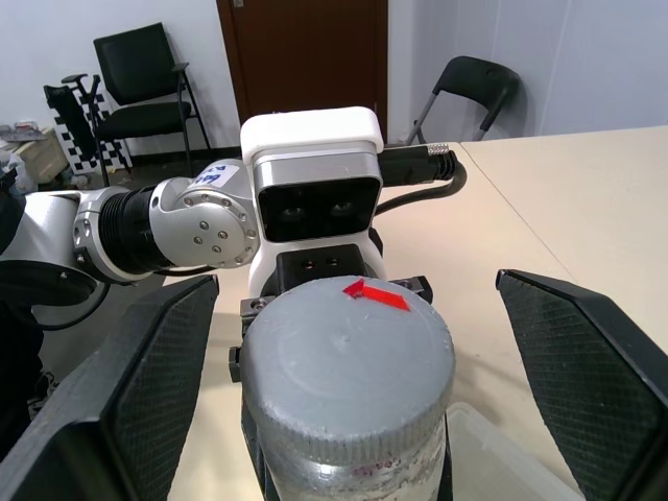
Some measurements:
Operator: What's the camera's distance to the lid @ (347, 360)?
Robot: ~8 centimetres
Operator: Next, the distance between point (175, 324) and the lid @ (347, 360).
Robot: ~3 centimetres
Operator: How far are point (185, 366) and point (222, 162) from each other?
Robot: ~19 centimetres
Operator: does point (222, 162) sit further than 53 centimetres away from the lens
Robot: No
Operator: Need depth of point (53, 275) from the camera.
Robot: ~25 centimetres
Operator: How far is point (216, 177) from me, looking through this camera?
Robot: ~23 centimetres
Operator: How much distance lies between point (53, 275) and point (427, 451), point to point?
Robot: ~25 centimetres
